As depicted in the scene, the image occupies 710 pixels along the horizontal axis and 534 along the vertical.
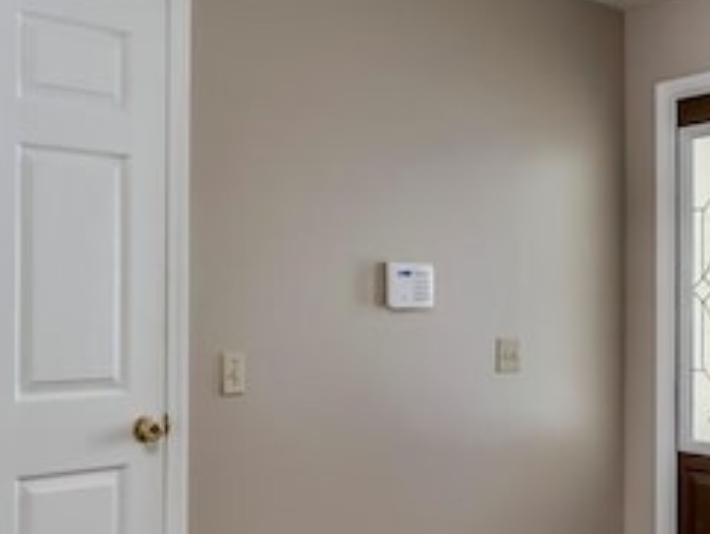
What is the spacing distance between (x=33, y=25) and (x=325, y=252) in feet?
3.55

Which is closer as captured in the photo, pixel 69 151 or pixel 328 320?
pixel 69 151

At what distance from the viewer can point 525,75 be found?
11.4 ft

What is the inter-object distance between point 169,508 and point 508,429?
4.92ft

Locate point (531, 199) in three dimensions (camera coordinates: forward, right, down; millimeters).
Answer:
(3470, 654, -250)

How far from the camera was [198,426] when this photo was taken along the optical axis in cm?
236

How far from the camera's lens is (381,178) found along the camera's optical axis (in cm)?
291

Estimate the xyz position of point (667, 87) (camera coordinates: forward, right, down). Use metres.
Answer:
(3.80, 1.24, -0.72)

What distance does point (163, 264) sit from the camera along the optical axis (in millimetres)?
2288

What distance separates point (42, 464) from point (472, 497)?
1.67 metres

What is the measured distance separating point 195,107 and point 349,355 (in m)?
0.91

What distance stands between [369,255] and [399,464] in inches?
27.7

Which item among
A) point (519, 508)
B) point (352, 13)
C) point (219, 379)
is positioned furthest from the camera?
point (519, 508)

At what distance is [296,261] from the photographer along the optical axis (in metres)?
2.63

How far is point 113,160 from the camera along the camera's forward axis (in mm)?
2198

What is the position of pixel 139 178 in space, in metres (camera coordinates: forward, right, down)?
(2.25, -0.57, -0.23)

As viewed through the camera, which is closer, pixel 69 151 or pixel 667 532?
pixel 69 151

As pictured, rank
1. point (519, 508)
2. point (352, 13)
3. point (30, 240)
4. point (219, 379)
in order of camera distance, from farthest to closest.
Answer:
1. point (519, 508)
2. point (352, 13)
3. point (219, 379)
4. point (30, 240)

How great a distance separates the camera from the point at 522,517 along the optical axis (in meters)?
3.36

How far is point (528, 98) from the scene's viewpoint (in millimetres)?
3476

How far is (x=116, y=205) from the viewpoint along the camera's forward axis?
2201mm

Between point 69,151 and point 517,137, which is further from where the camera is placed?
point 517,137

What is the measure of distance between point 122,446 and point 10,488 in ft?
1.01
